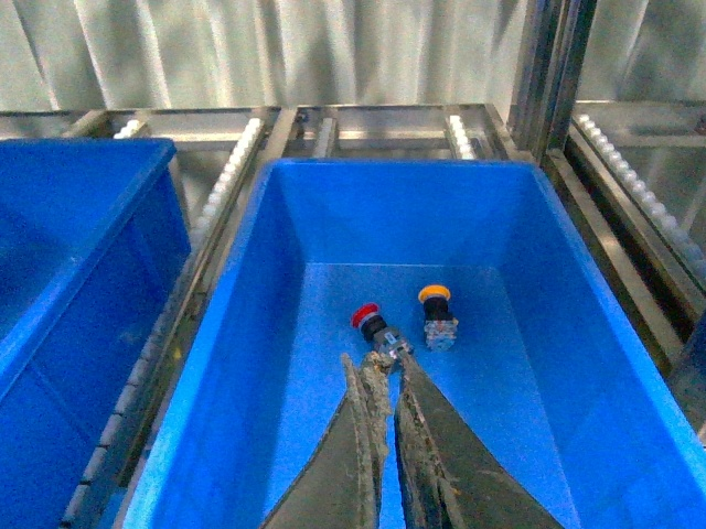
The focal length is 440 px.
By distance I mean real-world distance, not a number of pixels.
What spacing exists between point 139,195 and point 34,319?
0.211 meters

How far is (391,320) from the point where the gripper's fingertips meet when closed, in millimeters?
483

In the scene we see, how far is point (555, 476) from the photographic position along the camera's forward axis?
0.412 metres

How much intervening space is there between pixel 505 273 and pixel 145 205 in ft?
1.606

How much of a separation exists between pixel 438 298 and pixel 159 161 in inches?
15.52

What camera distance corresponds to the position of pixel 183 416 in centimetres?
29.7

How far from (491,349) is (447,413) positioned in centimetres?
49.0

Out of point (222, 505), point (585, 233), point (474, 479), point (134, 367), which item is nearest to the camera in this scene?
point (474, 479)

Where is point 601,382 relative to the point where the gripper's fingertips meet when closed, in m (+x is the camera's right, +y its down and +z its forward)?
(0.200, 0.072, 0.264)

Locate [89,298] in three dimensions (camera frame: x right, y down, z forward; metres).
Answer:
(-0.257, 0.027, 0.425)

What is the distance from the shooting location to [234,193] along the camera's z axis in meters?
0.826

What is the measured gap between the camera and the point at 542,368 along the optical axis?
486 mm

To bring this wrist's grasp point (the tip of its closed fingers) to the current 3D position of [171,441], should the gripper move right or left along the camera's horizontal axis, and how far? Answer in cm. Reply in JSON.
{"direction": "left", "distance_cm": 12.6}

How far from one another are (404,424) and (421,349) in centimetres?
46.5

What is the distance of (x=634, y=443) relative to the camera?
12.55 inches

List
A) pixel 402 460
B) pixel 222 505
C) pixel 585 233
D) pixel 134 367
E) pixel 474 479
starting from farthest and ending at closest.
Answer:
1. pixel 585 233
2. pixel 134 367
3. pixel 222 505
4. pixel 402 460
5. pixel 474 479

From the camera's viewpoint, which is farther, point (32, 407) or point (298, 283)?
point (298, 283)

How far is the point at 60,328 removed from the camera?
38.3 cm

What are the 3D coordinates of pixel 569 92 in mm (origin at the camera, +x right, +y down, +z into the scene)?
(435, -359, 876)

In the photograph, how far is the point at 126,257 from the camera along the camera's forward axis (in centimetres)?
49.5

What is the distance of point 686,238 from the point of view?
703 mm

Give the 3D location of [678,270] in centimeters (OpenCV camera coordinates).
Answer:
(47.9, 0.1, 64.0)

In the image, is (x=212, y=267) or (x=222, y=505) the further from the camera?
(x=212, y=267)

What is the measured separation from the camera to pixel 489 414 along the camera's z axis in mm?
469

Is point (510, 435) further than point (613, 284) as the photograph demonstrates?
No

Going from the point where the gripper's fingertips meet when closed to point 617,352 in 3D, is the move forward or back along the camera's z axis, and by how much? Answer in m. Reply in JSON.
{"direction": "forward", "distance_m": 0.247}

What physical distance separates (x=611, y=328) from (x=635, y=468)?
0.105 meters
